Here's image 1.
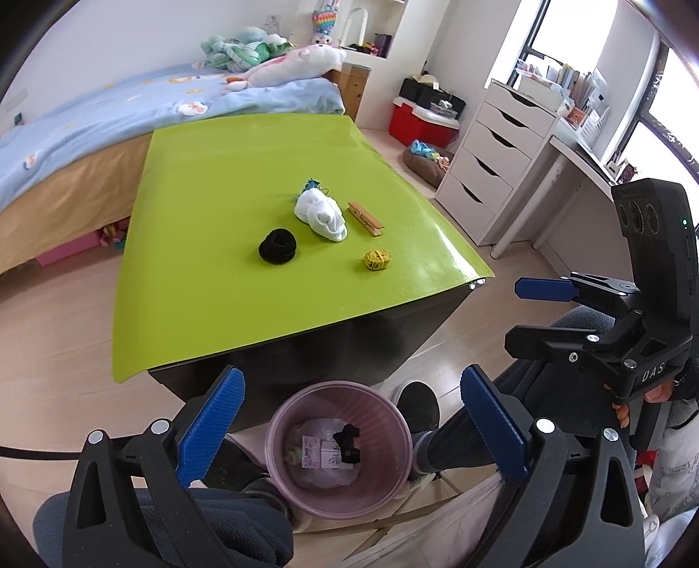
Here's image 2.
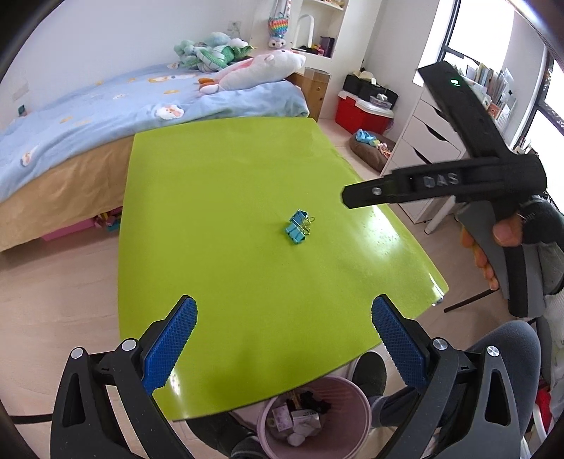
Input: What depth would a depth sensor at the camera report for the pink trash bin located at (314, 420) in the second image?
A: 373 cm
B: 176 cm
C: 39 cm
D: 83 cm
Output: C
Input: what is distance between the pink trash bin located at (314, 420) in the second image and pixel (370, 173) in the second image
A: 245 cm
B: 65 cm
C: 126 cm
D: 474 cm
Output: C
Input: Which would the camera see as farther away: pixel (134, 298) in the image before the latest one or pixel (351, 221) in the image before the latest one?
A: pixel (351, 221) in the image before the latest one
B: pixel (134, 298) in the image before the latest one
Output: A
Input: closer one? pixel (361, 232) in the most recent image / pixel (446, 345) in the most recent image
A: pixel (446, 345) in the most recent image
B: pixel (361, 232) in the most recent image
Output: A
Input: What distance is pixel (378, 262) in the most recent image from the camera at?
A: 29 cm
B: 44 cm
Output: A
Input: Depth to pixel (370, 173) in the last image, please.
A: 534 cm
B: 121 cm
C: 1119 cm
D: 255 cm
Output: B
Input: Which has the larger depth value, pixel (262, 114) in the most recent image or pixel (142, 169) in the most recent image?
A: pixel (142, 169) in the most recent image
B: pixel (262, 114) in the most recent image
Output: B
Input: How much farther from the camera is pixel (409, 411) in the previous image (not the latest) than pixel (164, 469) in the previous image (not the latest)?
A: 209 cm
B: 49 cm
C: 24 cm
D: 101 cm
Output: B
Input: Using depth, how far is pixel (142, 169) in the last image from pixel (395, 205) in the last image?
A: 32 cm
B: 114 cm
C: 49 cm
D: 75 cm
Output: B
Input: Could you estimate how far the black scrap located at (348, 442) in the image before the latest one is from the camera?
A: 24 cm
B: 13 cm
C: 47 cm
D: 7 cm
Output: C
